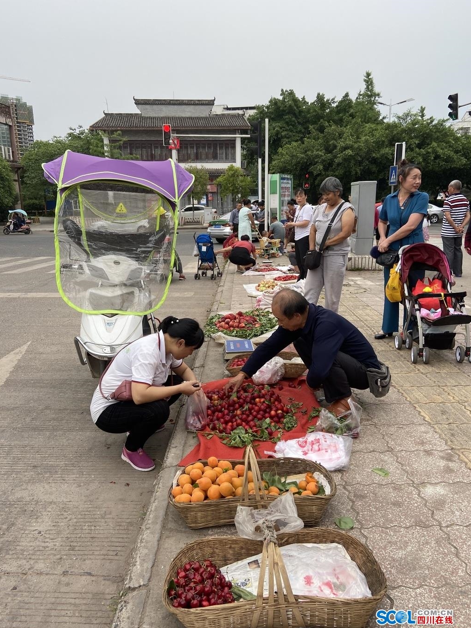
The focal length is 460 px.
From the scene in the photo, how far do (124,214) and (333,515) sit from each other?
4.74 m

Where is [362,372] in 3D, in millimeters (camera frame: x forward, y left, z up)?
(3937, -1098, -508)

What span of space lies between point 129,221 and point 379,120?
42.1 metres

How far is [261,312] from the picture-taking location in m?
7.38

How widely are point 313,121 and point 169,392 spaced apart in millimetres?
39445

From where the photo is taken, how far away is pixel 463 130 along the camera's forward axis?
57.2 meters

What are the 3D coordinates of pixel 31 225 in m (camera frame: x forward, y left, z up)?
(35.53, 15.90, 6.89)

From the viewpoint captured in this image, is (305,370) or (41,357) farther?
(41,357)

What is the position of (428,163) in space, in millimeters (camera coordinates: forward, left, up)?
(30325, -12831, 9992)

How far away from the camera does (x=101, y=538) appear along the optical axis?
2.89 metres

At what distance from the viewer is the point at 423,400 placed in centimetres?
435

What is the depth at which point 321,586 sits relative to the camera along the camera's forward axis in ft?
6.98

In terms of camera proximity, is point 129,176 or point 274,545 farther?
point 129,176

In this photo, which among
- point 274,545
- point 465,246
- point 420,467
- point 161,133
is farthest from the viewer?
point 161,133

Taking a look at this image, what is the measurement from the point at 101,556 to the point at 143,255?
3.86 metres

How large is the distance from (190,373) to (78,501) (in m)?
1.28

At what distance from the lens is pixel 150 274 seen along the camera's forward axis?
5580 mm

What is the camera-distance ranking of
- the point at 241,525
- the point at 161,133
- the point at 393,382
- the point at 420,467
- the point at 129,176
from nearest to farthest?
the point at 241,525
the point at 420,467
the point at 393,382
the point at 129,176
the point at 161,133

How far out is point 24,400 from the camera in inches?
192

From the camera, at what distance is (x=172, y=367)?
3802mm

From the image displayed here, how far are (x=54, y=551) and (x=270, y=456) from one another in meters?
1.57

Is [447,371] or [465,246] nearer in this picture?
[447,371]

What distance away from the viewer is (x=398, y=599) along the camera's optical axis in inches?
86.1
